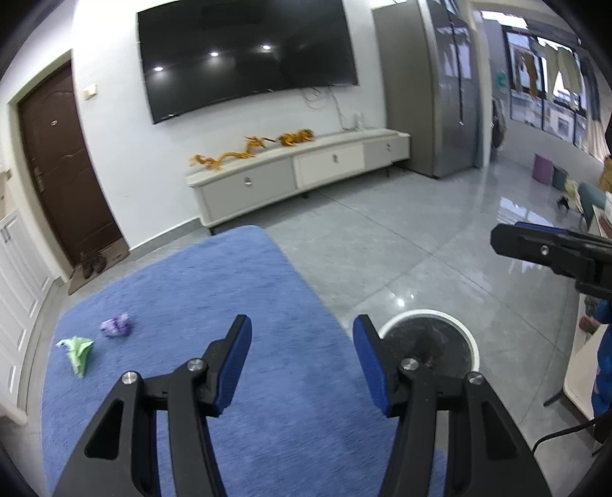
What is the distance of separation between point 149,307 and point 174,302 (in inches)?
2.19

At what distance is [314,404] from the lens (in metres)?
0.201

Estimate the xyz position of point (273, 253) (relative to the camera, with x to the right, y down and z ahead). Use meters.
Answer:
(-0.051, -0.008, 0.406)

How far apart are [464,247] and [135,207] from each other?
2.018 meters

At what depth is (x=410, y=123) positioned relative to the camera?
1.696 metres

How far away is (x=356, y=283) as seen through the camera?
975mm

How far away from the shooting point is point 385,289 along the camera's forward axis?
3.013 ft

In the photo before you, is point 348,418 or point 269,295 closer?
point 348,418

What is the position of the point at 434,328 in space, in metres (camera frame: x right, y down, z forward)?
(0.325, 0.176, 0.499)

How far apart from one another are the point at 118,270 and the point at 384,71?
9.216 feet

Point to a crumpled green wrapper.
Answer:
[78, 350]

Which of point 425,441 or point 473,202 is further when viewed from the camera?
point 473,202

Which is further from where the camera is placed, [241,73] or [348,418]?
[241,73]

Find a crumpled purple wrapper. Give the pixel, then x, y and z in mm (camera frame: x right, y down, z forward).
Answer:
(117, 326), at (-294, 109, 274)

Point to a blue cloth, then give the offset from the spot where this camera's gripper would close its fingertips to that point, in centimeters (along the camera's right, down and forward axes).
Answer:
[214,306], offset (-13.0, 3.7, 19.4)

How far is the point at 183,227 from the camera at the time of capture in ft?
4.980

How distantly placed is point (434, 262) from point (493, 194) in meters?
1.321

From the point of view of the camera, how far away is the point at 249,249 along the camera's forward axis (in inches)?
16.72

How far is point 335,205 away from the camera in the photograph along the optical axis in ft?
5.174

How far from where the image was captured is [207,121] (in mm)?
1238
